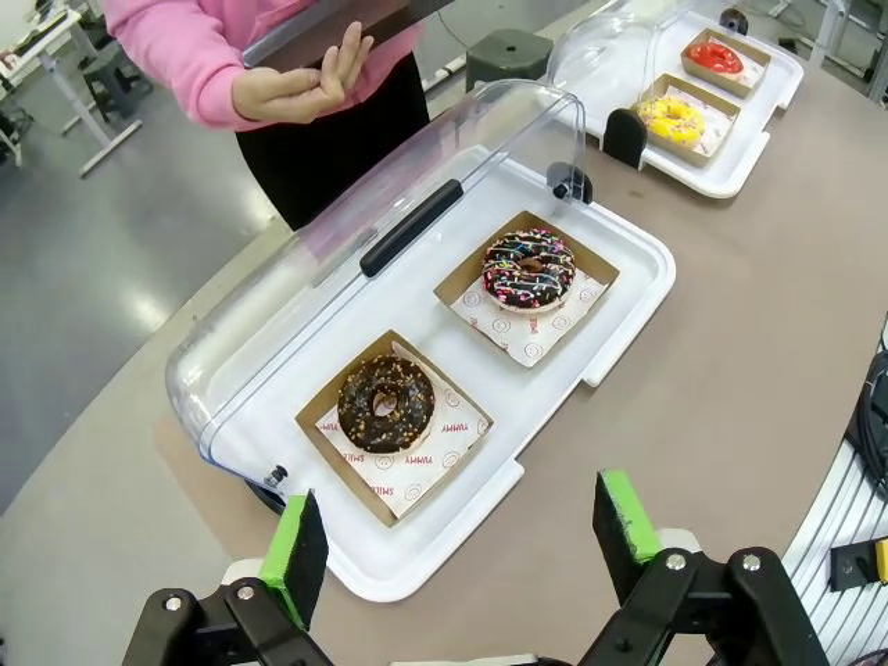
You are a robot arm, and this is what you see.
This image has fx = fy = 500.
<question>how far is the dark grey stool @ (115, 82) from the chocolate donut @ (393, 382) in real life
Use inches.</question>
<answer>129.2 inches</answer>
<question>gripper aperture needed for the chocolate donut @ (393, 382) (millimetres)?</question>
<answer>91 millimetres</answer>
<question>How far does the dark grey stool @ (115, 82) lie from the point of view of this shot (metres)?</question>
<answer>2.410 metres</answer>
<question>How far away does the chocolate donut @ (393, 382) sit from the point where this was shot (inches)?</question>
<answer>18.1 inches</answer>
